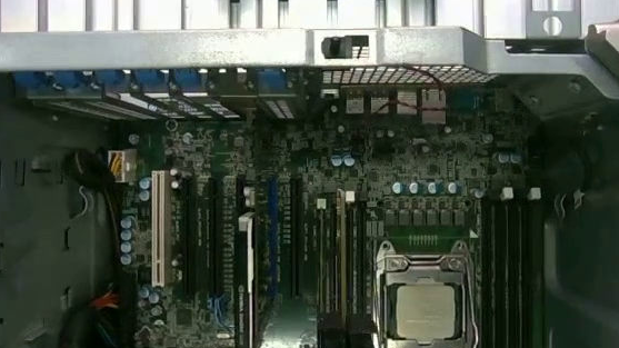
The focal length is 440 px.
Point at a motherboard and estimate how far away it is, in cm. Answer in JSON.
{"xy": [309, 235], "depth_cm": 33.5}
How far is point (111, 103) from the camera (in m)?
0.253
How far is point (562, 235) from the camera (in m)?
0.314
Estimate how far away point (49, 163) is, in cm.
26.0
